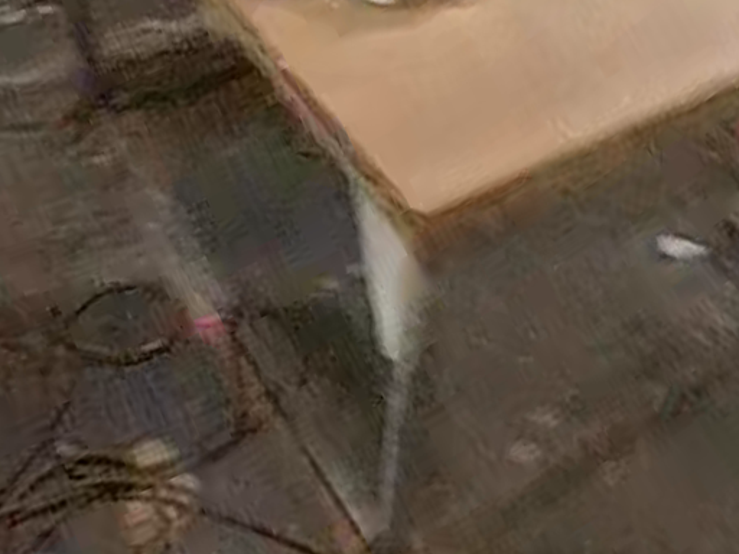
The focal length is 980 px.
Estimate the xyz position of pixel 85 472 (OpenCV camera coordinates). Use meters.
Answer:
(-0.453, 0.310, 1.612)

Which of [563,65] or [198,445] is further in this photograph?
[198,445]

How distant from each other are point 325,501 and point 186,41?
85.0 cm

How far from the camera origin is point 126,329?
1771 mm

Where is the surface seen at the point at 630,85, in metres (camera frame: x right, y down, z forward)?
(0.299, -0.219, 1.096)

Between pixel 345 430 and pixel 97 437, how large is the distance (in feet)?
1.361

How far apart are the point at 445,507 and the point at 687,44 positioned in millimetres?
830

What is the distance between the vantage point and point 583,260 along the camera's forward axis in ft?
5.704

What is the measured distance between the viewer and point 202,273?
1772 mm

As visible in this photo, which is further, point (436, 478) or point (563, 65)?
point (436, 478)

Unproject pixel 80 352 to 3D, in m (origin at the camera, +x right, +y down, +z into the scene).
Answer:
(-0.507, 0.131, 1.749)

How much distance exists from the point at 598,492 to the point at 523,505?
0.134 m

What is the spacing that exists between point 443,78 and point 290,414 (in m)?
0.729

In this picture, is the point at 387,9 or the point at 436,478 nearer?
the point at 387,9

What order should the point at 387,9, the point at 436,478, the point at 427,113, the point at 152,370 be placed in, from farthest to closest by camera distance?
the point at 152,370 > the point at 436,478 > the point at 427,113 > the point at 387,9

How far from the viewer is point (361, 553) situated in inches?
61.08

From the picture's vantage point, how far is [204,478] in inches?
63.32

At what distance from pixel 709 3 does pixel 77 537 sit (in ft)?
3.968

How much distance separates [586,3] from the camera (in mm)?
1084

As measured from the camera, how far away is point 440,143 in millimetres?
1200

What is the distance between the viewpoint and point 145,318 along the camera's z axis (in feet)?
5.853

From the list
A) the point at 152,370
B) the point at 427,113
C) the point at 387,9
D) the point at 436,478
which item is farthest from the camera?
the point at 152,370

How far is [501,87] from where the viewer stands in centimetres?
112.0
